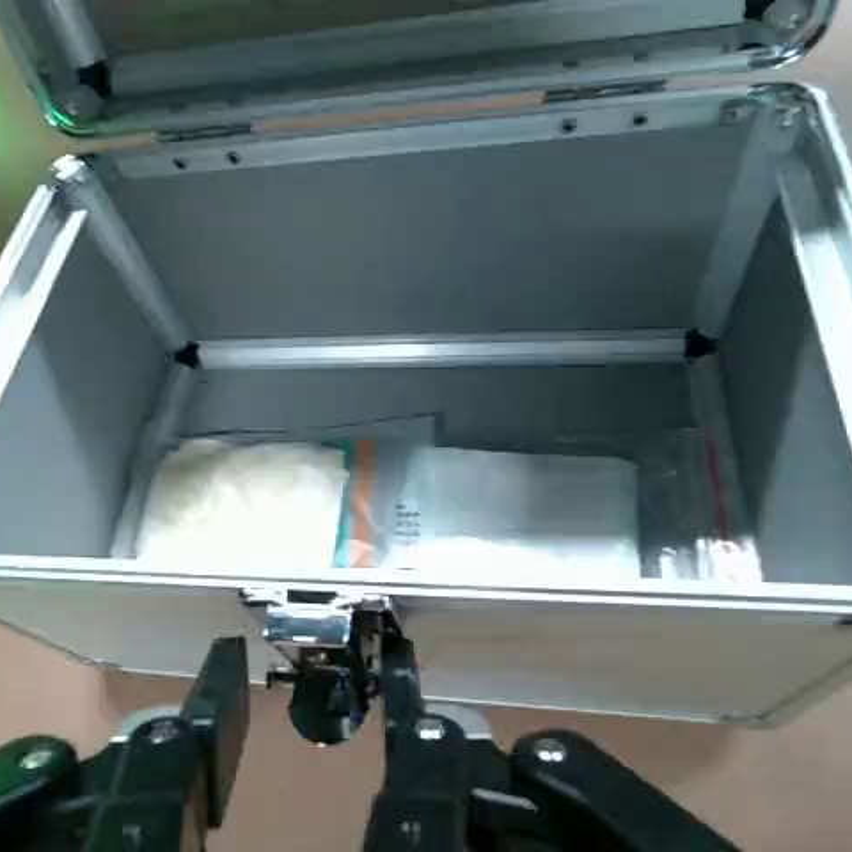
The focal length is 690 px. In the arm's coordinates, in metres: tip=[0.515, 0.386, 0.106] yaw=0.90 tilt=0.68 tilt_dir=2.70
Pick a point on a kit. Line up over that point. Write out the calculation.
Kit: at (403, 247)
Spot straight below the gripper: (314, 669)
Offset right in the picture ≈ 0.023 m
Offset up in the picture ≈ 0.164 m
Picture right, in the arm's axes = (cos(yaw), sin(yaw)) = (cos(0.90), sin(0.90)) = (0.622, 0.783)
Picture up, in the arm's axes = (-sin(yaw), cos(yaw)) = (-0.783, 0.622)
Move = offset right × picture right + offset up × picture up = 0.023 × (0.622, 0.783) + 0.164 × (-0.783, 0.622) = (-0.114, 0.120) m
New position = tip + move = (0.515, 0.386) + (-0.114, 0.120) = (0.401, 0.506) m
Distance to move = √((-0.114)² + 0.120²) = 0.166 m
Lined up already (within 0.02 m)? 0.166 ≥ 0.02, so no
